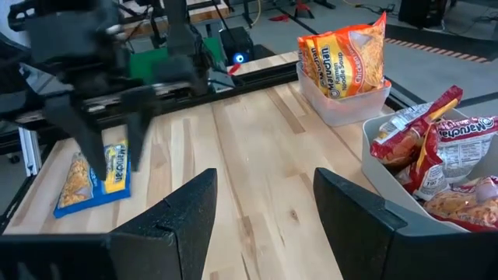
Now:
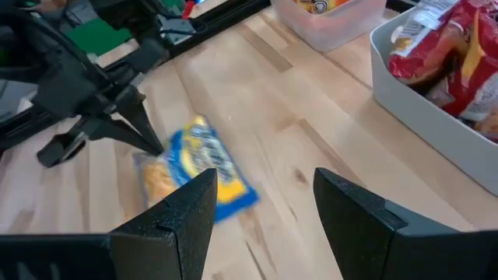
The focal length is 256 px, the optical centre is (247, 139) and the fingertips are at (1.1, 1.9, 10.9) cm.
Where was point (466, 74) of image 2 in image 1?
[418, 165]
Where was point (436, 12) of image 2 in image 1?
[405, 121]
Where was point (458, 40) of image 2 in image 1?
[417, 142]
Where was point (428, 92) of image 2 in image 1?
[398, 173]
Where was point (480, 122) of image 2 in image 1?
[427, 201]
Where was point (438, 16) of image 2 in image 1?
[405, 123]
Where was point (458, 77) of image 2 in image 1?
[415, 166]
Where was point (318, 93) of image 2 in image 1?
[320, 156]
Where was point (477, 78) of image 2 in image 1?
[423, 169]
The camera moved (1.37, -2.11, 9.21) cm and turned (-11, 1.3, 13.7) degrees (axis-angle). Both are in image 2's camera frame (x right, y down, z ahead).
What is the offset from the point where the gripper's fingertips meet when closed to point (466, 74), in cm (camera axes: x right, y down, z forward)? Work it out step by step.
Match in image 1: (418, 165)
Lens distortion: small
Without the rotation = (418, 165) rotated by (11, -1.3, -13.7) degrees = (408, 76)
Disparity in x = 408 - 466 = -58 px
Pixels from centre = 408 - 247 = 161 px
Depth = (focal length * move right - pixels from centre * move ahead) / disparity = (256 * 1.37 - 161 * 9.21) / (-58) = (350.72 - 1482.81) / (-58) = -1132.09 / (-58) = 19.5 cm
Right of the camera: about 16.9 cm
Down from the camera: about -5.1 cm
Offset = (right, down, depth) - fingertips = (16.9, -5.1, 19.5) - (1.1, 1.9, 10.9) = (15.8, -7.0, 8.6) cm
Would closing now pinch that exact spot? no
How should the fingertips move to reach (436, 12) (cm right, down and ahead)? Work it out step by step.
Match in image 1: (405, 121)
Lens distortion: small
Without the rotation = (405, 121) rotated by (11, -1.3, -13.7) degrees = (389, 33)
Disparity in x = 389 - 436 = -47 px
Pixels from centre = 389 - 247 = 142 px
Depth = (focal length * move right - pixels from centre * move ahead) / disparity = (256 * 1.37 - 142 * 9.21) / (-47) = (350.72 - 1307.82) / (-47) = -957.1 / (-47) = 20.4 cm
Right of the camera: about 15.3 cm
Down from the camera: about -10.3 cm
Offset = (right, down, depth) - fingertips = (15.3, -10.3, 20.4) - (1.1, 1.9, 10.9) = (14.2, -12.2, 9.5) cm
Would closing now pinch that exact spot? no
